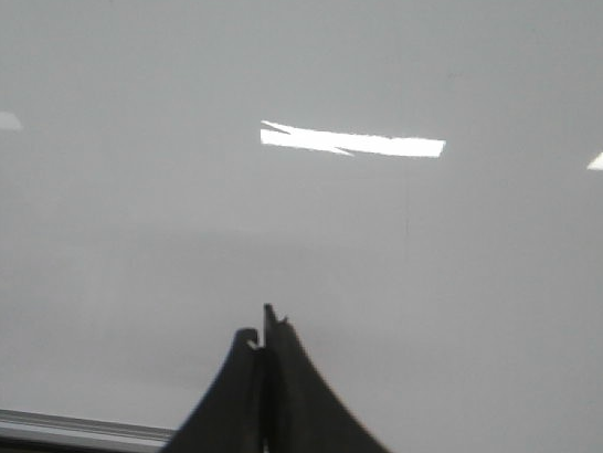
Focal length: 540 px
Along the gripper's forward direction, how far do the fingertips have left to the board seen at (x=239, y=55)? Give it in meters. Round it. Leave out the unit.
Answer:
0.26
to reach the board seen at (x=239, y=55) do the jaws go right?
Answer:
no
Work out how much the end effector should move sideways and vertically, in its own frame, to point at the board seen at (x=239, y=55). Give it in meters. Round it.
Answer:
left 0.02, then up 0.05
